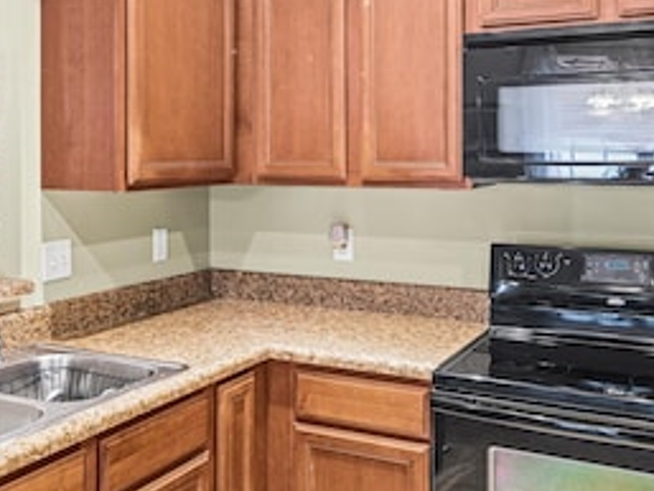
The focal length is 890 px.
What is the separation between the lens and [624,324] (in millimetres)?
2609

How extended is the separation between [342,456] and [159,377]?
0.58m

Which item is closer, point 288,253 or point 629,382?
point 629,382

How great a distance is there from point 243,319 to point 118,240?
1.60ft

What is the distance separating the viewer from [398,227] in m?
3.08

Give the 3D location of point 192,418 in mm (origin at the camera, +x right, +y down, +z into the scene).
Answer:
(-345, 442, 2234)

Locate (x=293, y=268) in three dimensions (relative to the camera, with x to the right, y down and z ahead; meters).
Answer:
(-0.12, 0.09, 3.27)

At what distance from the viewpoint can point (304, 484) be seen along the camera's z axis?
98.1 inches

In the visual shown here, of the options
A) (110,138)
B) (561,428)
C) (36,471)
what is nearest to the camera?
(36,471)

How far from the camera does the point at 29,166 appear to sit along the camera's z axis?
2592 millimetres

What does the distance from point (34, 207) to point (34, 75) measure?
379 mm

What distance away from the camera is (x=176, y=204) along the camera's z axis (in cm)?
324

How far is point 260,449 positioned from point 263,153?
98 cm

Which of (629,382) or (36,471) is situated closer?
(36,471)

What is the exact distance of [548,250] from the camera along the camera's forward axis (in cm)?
272

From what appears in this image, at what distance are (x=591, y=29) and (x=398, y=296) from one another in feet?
3.51

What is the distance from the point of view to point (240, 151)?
9.81ft

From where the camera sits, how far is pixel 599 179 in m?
2.39

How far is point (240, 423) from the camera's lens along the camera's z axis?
2.45 m

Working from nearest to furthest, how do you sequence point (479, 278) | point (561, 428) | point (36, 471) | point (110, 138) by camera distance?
point (36, 471) → point (561, 428) → point (110, 138) → point (479, 278)

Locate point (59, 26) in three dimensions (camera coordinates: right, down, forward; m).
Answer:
(-0.76, -0.62, 2.58)

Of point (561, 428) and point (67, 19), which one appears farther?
point (67, 19)

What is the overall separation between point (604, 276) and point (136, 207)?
152 centimetres
